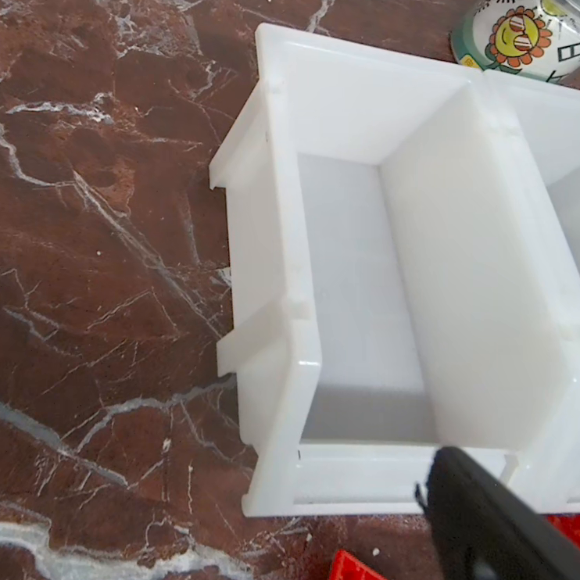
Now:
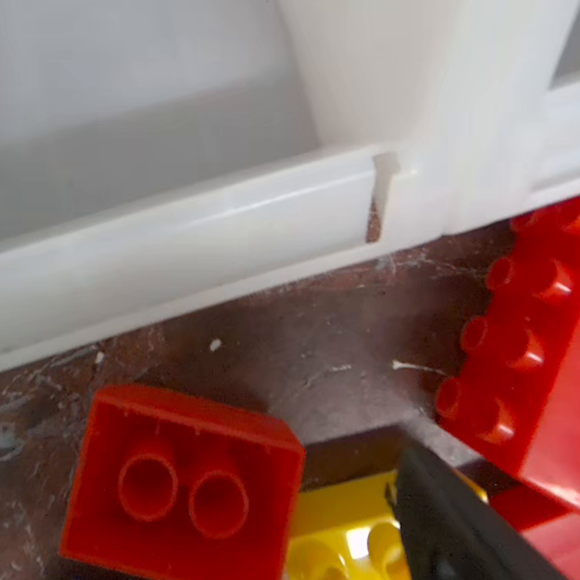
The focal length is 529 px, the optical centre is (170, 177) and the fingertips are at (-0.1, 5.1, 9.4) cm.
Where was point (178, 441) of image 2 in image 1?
out of view
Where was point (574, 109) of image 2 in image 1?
out of view
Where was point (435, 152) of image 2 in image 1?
[536, 463]
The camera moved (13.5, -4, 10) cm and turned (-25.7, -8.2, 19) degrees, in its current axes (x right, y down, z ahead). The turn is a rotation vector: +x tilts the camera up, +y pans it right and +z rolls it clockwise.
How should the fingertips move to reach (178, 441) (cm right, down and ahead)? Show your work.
Match in image 1: out of view, so can't triangulate
Depth ~ 12.3 cm
Right of the camera ~ 0.2 cm
Down from the camera ~ 5.7 cm
From the fingertips = (right, down, depth) - fingertips = (0.2, 5.7, 12.3) - (-0.1, 5.1, 9.4) = (0.3, 0.6, 2.9) cm
Would the fingertips close on that exact spot? no
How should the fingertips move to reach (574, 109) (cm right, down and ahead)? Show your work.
Match in image 1: out of view, so can't triangulate
Depth ~ 10.3 cm
Right of the camera = (x - centre x) * depth / focal length = (574 - 170) * 10.3 / 529 = 7.9 cm
Down from the camera = (y - centre y) * depth / focal length = (109 - 177) * 10.3 / 529 = -1.3 cm
From the fingertips = (right, down, depth) - fingertips = (7.9, -1.3, 10.3) - (-0.1, 5.1, 9.4) = (8.0, -6.4, 0.9) cm
Would the fingertips close on that exact spot? no
